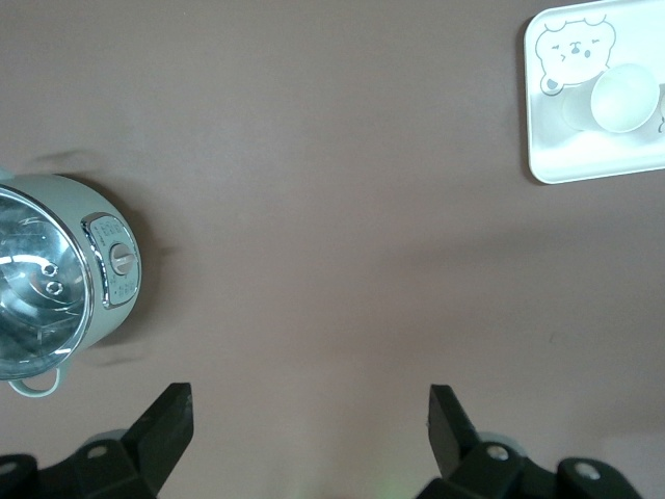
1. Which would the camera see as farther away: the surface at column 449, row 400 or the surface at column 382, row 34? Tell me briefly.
Looks like the surface at column 382, row 34.
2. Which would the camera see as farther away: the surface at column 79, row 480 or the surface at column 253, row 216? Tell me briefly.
Looks like the surface at column 253, row 216.
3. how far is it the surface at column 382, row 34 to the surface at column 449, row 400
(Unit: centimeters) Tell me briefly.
Around 51.5cm.
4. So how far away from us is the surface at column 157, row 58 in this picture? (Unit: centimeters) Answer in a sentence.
The depth is 53.5cm.
